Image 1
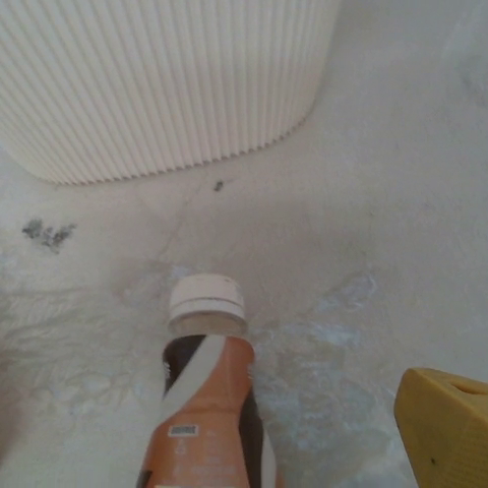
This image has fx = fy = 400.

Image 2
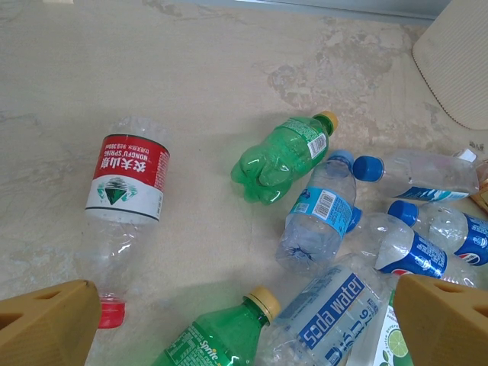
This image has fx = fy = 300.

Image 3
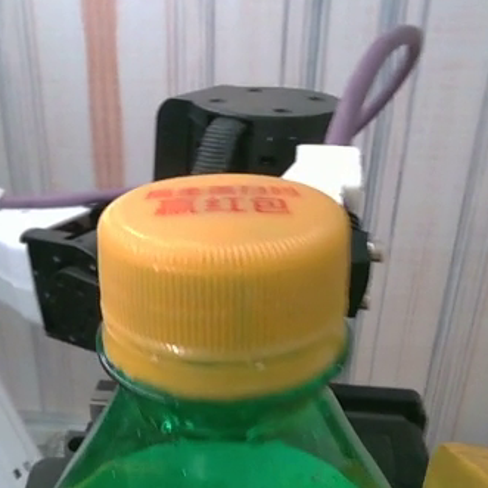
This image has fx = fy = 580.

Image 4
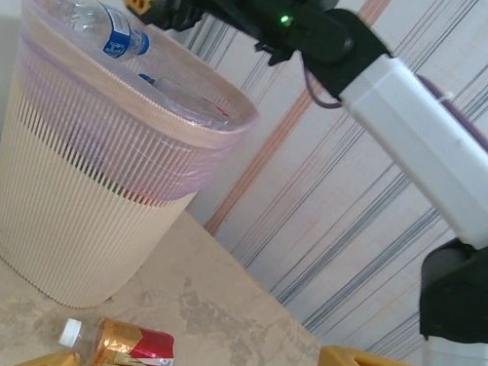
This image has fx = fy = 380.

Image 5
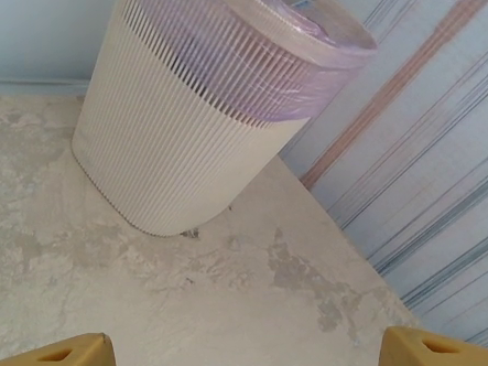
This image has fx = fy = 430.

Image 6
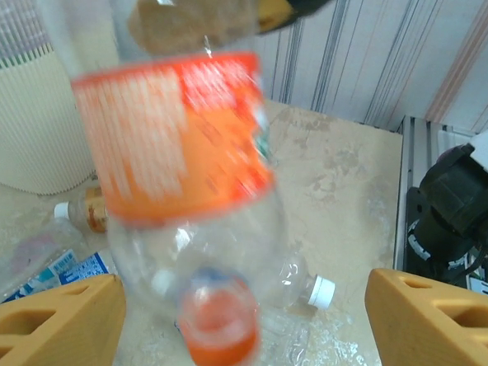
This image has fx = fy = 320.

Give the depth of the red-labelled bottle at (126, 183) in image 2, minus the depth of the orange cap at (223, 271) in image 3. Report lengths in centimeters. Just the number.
17.7
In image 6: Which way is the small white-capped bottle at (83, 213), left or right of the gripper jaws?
left
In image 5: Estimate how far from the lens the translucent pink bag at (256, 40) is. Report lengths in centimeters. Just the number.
35.4
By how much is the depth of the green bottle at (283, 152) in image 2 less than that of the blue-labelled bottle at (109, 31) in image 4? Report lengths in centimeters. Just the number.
14.1
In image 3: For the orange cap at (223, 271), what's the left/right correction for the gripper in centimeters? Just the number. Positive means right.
0.4
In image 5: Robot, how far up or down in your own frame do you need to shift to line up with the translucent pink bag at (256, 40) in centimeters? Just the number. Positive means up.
2.8
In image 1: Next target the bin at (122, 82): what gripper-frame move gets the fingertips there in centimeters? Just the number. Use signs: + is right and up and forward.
(-3.1, 5.7, 11.0)
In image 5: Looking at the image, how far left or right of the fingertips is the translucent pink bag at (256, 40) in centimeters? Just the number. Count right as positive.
1.0
